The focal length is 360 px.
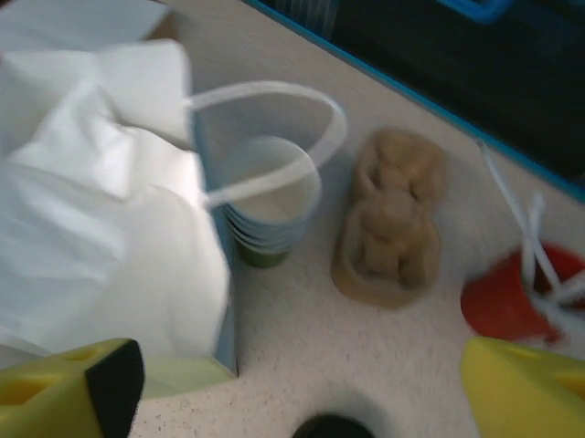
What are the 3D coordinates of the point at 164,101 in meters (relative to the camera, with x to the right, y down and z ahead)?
(-0.095, -0.089, 0.261)

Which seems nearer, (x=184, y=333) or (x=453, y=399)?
(x=184, y=333)

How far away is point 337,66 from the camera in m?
0.630

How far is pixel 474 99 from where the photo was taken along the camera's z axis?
580 millimetres

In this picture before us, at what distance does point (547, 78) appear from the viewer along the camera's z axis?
0.497 m

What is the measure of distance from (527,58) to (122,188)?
0.548 metres

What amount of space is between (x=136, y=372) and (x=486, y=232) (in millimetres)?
532

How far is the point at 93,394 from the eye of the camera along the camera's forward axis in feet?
0.244

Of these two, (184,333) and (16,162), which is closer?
(184,333)

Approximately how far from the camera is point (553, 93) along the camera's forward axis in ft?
1.657

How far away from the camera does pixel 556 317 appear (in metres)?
0.334

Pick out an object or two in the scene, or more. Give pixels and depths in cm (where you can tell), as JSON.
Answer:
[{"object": "olive-green lowest wall", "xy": [262, 256]}, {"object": "tissue", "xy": [101, 229], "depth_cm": 22.9}]

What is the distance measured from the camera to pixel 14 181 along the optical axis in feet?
0.743

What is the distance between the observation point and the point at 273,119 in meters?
0.564

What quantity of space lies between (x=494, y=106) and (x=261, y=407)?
1.830 ft

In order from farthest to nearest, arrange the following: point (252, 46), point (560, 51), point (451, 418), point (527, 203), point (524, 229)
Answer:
point (252, 46) → point (527, 203) → point (560, 51) → point (451, 418) → point (524, 229)

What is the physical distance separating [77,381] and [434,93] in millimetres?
669

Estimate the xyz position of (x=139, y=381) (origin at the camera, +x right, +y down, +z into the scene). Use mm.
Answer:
(-41, 42, 94)
